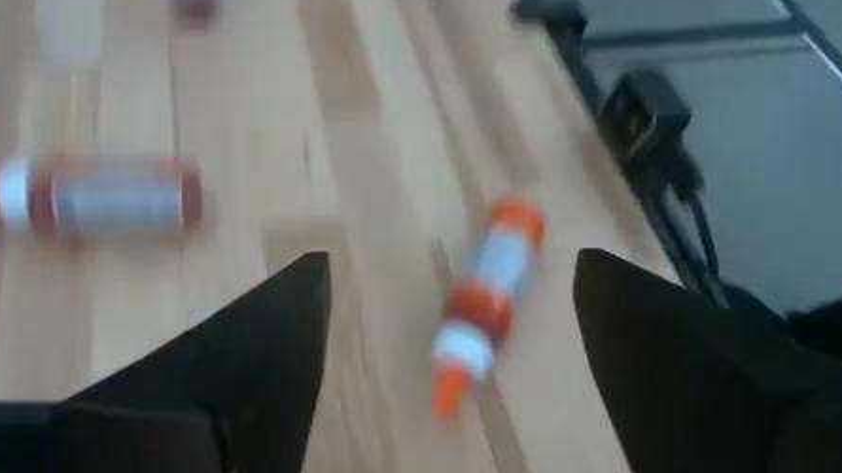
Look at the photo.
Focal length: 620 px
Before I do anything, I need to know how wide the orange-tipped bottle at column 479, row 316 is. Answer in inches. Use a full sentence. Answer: The orange-tipped bottle at column 479, row 316 is roughly 1.3 in across.
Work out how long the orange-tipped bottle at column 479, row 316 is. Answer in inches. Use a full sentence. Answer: The actual length of the orange-tipped bottle at column 479, row 316 is close to 4.8 in.
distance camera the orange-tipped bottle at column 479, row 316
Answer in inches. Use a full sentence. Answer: Looking through the camera, the orange-tipped bottle at column 479, row 316 is about 11.7 in away.
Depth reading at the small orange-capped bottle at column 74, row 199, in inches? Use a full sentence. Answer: The estimated depth of the small orange-capped bottle at column 74, row 199 from the camera is 12.2 in.
